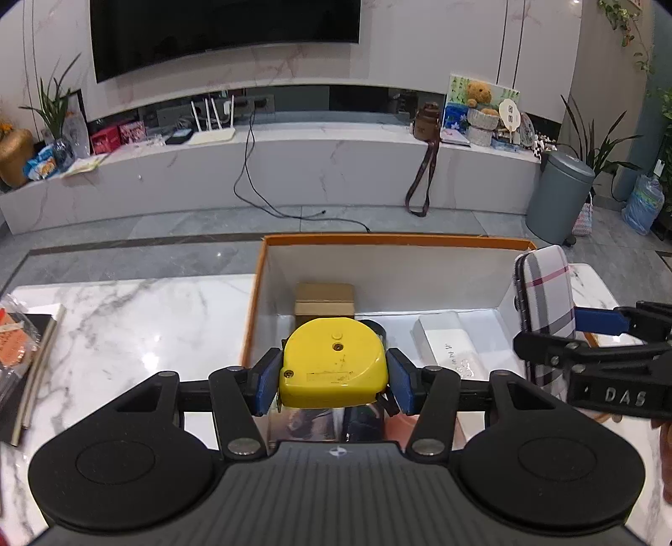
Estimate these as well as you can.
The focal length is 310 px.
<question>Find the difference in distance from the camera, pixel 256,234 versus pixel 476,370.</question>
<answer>34.3 inches.</answer>
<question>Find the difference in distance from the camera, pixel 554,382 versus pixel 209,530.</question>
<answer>4.8 inches.</answer>
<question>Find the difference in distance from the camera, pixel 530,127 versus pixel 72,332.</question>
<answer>35.7 inches.</answer>
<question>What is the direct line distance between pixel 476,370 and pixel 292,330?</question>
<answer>8.0 inches.</answer>
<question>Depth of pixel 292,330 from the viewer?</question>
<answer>13.6 inches.</answer>
